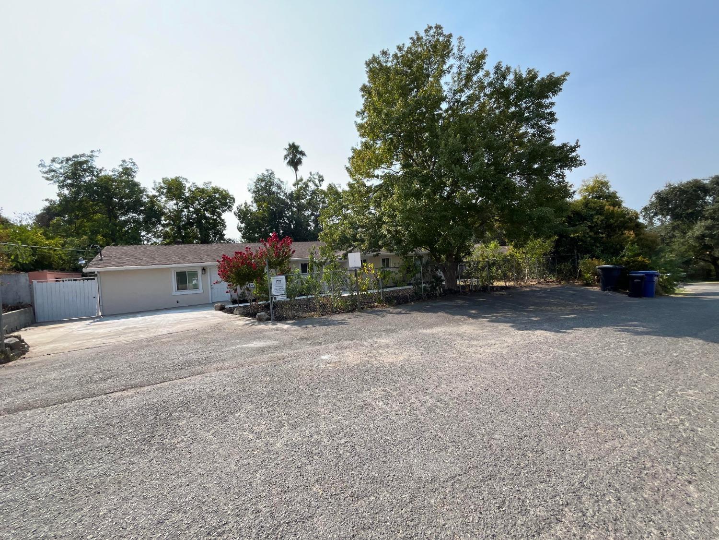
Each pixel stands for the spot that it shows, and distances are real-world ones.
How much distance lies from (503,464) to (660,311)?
9.77 metres

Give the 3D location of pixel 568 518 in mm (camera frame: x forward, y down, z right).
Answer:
(2016, 1577, 1328)

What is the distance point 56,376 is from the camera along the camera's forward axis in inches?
218

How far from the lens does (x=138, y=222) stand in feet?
98.4

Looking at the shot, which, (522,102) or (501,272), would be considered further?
(501,272)

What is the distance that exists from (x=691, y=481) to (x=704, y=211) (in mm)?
40909

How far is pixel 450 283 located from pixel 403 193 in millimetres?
5685

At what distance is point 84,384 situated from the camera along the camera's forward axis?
4992mm

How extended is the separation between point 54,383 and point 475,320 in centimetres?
900

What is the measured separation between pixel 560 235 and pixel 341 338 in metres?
16.1

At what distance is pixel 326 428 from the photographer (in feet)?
10.8

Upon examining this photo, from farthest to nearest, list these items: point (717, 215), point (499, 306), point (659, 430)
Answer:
1. point (717, 215)
2. point (499, 306)
3. point (659, 430)

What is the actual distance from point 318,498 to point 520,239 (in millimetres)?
12559

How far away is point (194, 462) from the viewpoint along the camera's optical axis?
111 inches

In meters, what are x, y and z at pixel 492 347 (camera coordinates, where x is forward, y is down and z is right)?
(6.05, 1.47, 2.53)

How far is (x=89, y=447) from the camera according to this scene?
3158 mm

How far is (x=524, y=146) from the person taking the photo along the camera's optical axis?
1183cm

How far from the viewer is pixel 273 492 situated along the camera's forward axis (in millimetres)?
2365

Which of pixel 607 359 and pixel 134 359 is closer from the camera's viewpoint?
pixel 607 359

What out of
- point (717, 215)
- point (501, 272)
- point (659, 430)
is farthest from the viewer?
point (717, 215)

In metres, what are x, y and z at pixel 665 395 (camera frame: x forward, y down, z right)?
(3.72, 1.47, 3.60)

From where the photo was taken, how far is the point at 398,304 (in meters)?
12.7

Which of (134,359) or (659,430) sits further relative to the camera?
(134,359)
